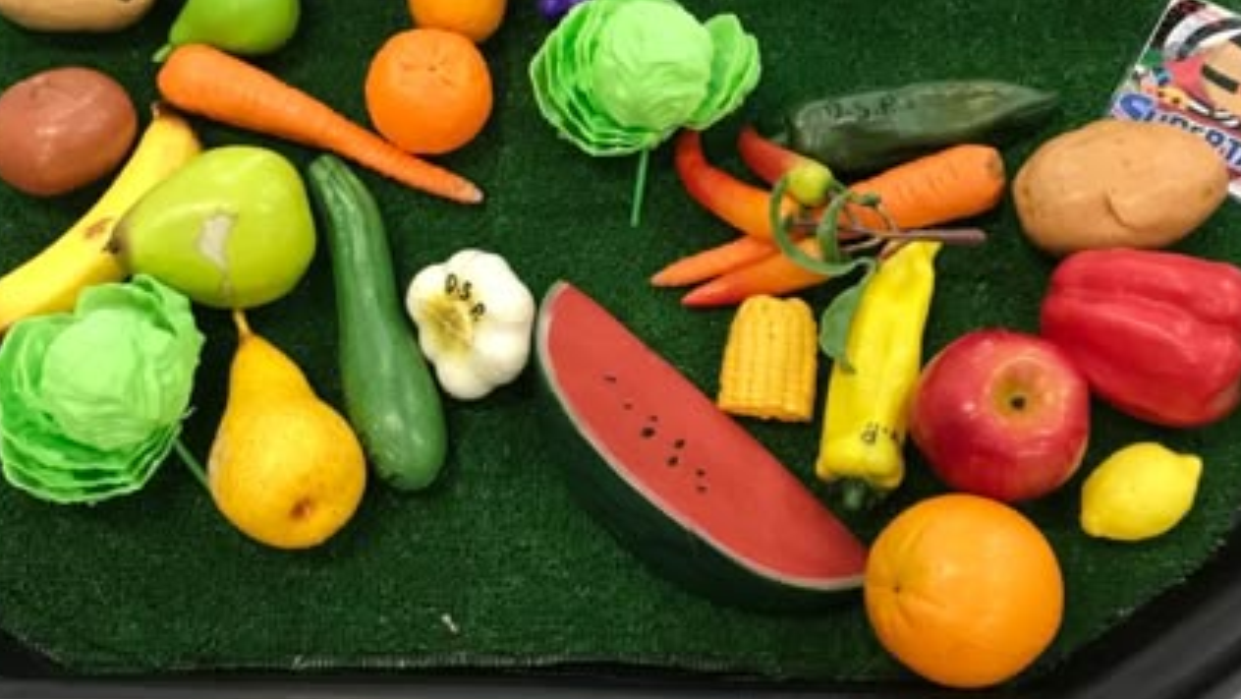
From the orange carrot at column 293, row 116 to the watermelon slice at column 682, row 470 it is 26.7 centimetres.
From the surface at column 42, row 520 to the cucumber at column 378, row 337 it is 17.9 centimetres.
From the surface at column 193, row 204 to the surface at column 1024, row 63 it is 41.9 centimetres.
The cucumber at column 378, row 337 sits 116.3 centimetres from the camera.
